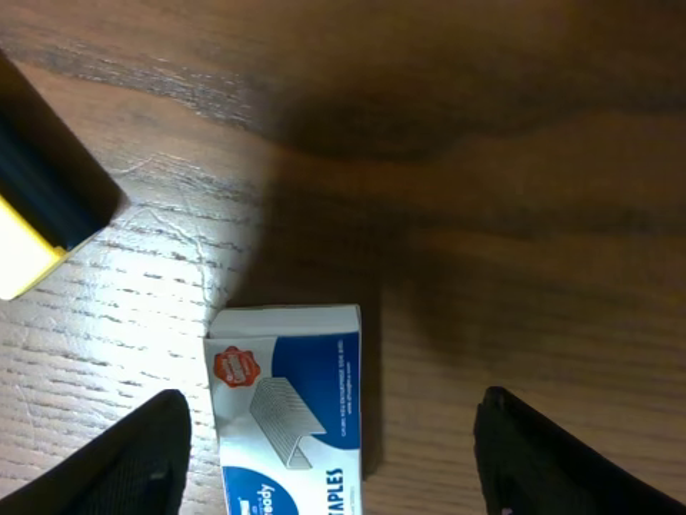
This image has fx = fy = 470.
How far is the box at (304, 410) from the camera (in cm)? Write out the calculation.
Real size ≈ 2.9 cm
Opposite edges: (213, 410), (359, 410)
Apparent size = 359 - 213 = 146 px
Depth = focal length * real size / apparent size = 470 * 2.9 / 146 = 9.3 cm
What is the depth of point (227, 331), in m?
0.091
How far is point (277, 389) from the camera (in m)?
0.091
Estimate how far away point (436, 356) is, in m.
0.105
